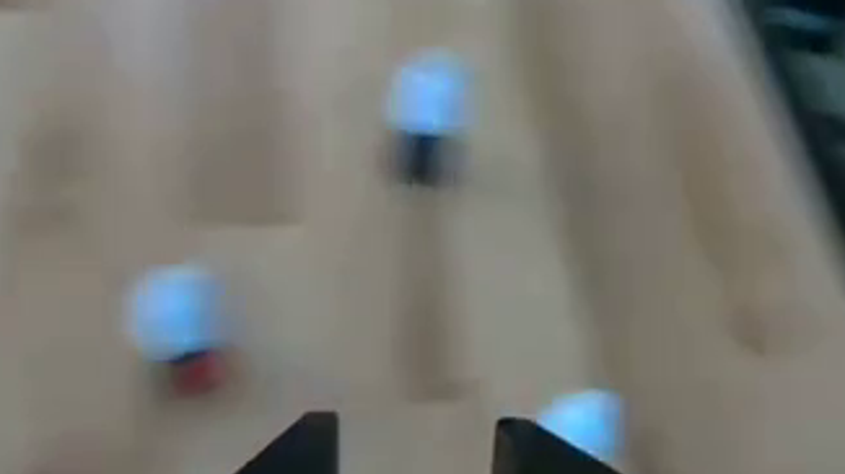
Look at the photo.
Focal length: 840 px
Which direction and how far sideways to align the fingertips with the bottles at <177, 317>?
Maybe 5.9 cm to the left.

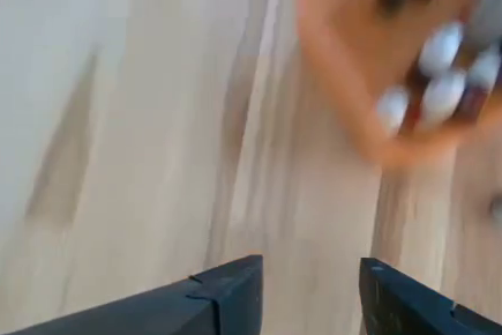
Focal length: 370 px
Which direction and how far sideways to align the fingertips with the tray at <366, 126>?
Maybe 4.1 cm to the right.

